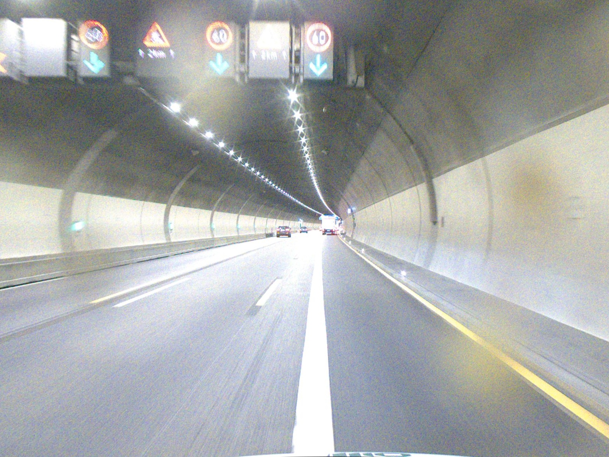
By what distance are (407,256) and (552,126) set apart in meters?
16.5

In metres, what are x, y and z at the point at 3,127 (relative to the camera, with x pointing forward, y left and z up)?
(22.62, 10.84, 3.47)

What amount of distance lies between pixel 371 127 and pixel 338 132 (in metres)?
8.30

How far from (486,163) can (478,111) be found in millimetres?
1453

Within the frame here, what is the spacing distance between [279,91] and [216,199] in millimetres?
52390

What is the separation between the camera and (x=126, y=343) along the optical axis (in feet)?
26.9

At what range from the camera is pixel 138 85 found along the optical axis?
17376mm

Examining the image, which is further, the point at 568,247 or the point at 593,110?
the point at 568,247

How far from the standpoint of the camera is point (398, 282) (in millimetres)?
17048

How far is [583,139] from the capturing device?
9.02 m

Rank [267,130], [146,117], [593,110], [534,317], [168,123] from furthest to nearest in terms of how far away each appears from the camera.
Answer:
[267,130] → [168,123] → [146,117] → [534,317] → [593,110]

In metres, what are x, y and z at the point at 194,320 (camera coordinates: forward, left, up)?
(10.17, 1.80, -1.44)

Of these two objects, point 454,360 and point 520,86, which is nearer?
point 454,360

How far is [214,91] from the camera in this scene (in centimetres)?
1766

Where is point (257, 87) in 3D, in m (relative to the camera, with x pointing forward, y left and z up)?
(17.35, 1.31, 3.77)

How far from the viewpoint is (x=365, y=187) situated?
4499 cm

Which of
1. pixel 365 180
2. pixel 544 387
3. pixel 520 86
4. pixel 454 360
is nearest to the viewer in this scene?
pixel 544 387

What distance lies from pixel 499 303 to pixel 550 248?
1.45m

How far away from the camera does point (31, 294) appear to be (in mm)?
13934

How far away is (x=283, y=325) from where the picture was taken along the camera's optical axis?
9.87m

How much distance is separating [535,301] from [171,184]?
135 feet

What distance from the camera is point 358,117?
2635 centimetres

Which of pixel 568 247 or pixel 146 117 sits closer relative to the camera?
pixel 568 247
